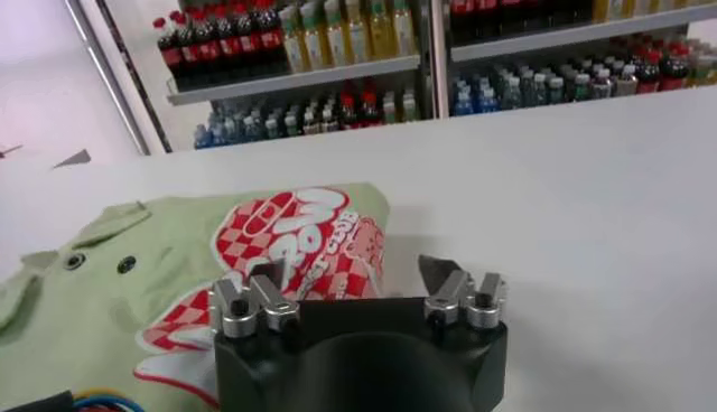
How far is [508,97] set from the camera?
123.3cm

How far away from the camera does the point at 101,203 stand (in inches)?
16.98

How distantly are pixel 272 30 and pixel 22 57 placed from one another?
1.677 metres

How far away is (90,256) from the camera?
29.9 centimetres

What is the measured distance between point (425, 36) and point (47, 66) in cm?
206.0

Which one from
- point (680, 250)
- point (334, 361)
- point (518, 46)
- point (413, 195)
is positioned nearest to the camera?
point (334, 361)

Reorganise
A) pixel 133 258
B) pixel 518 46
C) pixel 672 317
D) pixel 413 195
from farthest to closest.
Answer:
pixel 518 46 > pixel 413 195 > pixel 133 258 > pixel 672 317

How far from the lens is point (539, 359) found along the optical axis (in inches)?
7.38

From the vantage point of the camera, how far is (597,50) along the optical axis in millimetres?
1349

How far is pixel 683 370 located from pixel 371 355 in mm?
151

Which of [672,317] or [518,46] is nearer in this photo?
[672,317]

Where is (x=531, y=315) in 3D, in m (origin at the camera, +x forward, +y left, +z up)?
(0.211, -0.096, -0.060)

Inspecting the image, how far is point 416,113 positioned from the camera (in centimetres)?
129.7

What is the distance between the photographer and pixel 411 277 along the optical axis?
0.251 meters

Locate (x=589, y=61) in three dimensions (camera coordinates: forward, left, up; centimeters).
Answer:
(128.9, -79.5, 52.3)

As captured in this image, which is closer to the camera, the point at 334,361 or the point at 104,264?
the point at 334,361

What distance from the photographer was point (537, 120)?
0.426 metres

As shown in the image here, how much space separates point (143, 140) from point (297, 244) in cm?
230.9

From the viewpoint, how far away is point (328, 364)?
0.449 ft

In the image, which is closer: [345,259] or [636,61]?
[345,259]

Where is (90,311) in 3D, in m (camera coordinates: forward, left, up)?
(0.252, 0.187, -0.069)

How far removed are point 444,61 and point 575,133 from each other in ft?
2.590

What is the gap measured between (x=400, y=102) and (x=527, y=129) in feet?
3.468
